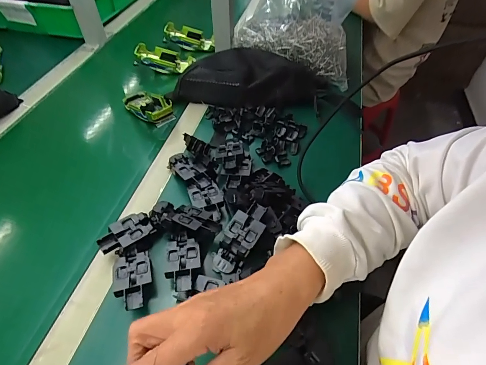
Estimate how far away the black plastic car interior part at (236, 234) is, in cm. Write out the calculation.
Edges: (260, 205), (216, 272)
Real size ≈ 10.4 cm
Size in pixels = √((260 - 216)² + (272 - 205)²) = 80 px
Focal length ≈ 310 px
Distance from the camera = focal length · real size / size in pixels = 310 · 10.4 / 80 = 40.3 cm
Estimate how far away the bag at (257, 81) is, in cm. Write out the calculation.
Edges: (175, 84), (328, 84)
Real size ≈ 31.2 cm
Size in pixels = 328 - 175 = 153 px
Distance from the camera = focal length · real size / size in pixels = 310 · 31.2 / 153 = 63.2 cm
